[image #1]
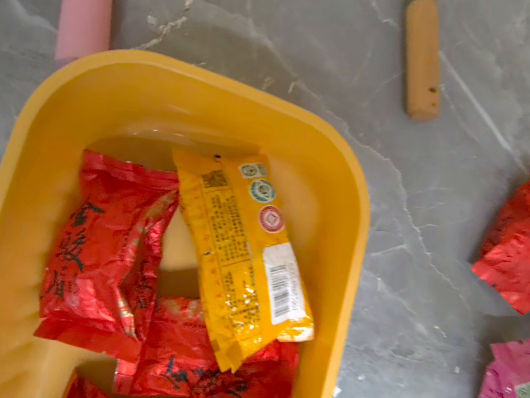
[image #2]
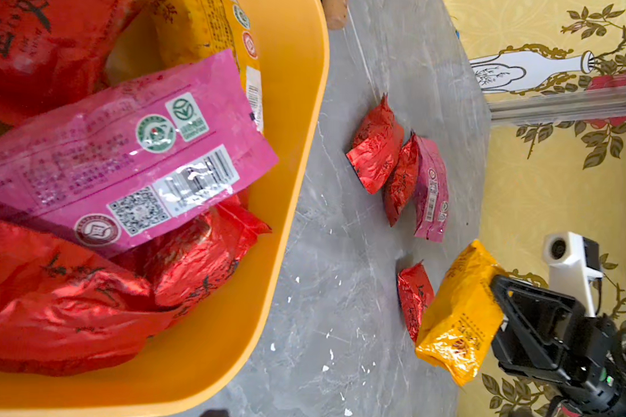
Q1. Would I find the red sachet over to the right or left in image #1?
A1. right

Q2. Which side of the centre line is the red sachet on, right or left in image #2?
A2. left

